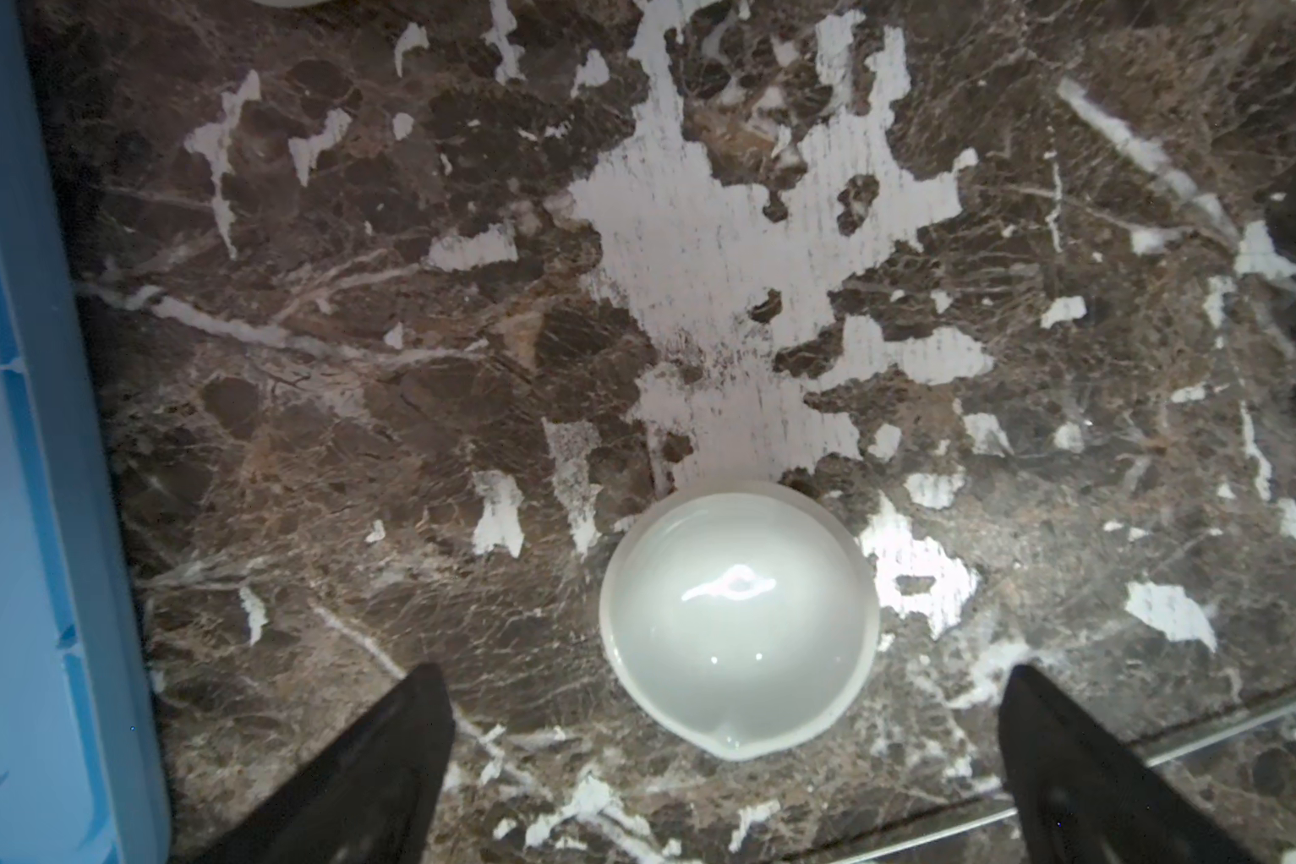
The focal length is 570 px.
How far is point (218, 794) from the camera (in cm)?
17.3
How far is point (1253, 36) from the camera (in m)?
0.13
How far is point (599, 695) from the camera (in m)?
0.16
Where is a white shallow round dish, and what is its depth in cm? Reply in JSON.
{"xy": [736, 600], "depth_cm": 14.1}
